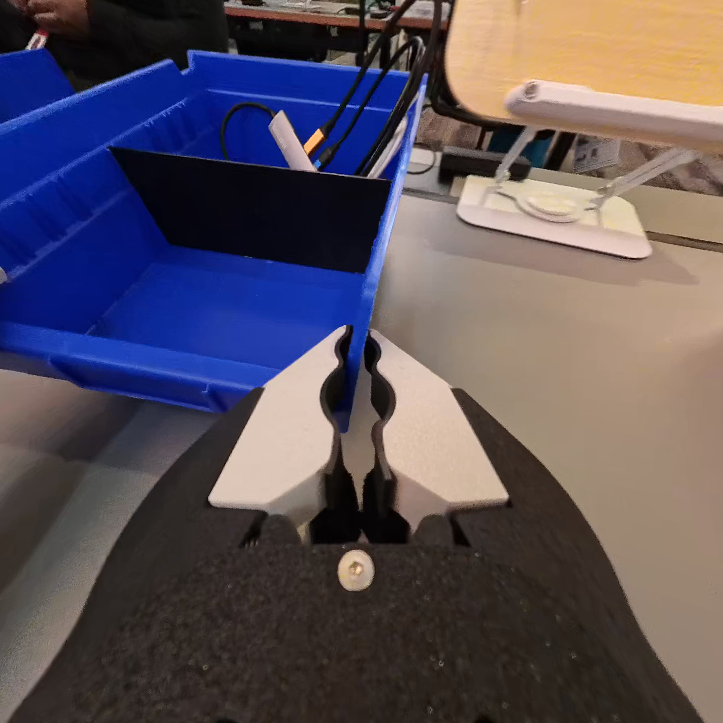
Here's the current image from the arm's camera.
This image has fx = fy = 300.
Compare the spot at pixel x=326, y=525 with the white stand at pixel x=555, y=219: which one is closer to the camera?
spot at pixel x=326, y=525
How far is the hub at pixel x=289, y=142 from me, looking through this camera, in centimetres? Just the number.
25.6
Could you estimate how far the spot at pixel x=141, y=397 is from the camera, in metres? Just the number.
0.153
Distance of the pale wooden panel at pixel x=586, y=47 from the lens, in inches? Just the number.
9.8
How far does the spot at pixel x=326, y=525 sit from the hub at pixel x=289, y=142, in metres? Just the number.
0.292
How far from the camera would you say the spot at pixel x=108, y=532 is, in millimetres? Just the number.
164
